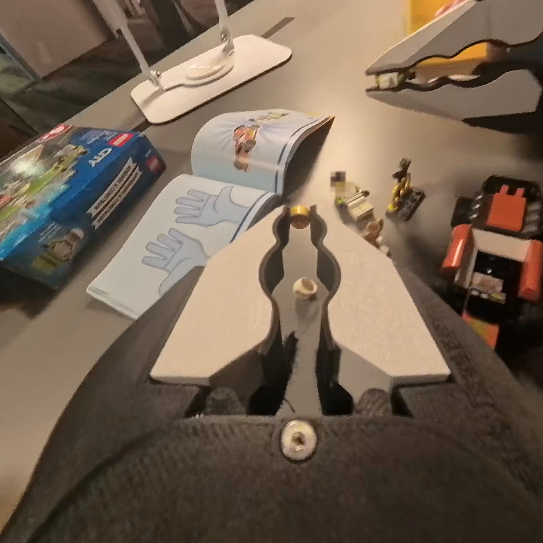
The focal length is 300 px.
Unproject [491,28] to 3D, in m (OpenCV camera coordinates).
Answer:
(0.119, -0.133, 0.134)

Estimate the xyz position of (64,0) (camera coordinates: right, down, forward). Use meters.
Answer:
(-2.049, -2.730, 2.879)

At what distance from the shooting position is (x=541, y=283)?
0.513 feet

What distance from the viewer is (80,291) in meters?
0.26

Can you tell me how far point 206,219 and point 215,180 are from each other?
0.165 feet

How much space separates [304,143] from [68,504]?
29.0 centimetres

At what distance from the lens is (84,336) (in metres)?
0.23

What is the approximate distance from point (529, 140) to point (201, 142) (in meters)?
0.28

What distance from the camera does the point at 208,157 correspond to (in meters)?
0.27

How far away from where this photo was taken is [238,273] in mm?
95

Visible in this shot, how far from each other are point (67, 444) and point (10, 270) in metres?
0.25

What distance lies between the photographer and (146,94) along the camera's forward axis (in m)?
0.44

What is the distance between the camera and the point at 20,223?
25.3 cm

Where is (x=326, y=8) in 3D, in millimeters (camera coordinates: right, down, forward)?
(96, -463, 459)

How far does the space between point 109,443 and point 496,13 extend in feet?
0.76

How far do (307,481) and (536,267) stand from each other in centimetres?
17.0

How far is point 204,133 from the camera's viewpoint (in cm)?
27.8

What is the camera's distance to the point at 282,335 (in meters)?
0.19
